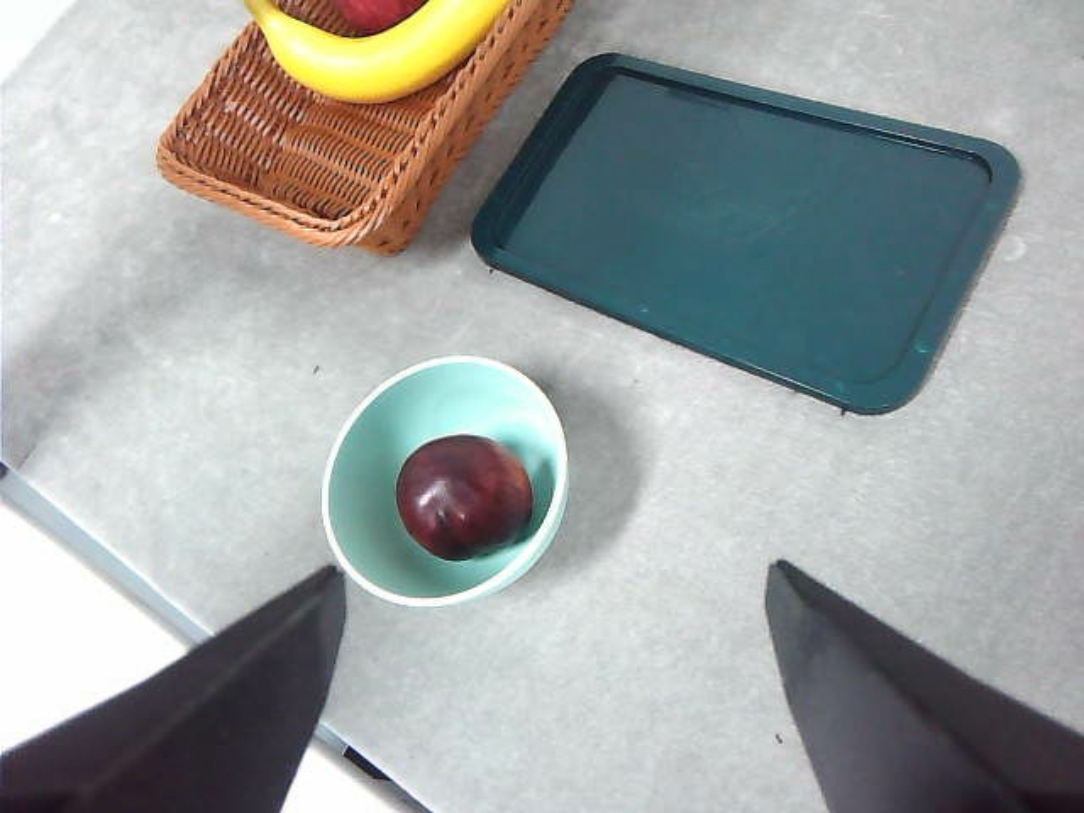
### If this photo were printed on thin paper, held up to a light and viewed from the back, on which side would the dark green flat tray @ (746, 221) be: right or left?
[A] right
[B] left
B

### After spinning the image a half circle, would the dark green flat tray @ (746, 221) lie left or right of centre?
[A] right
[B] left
B

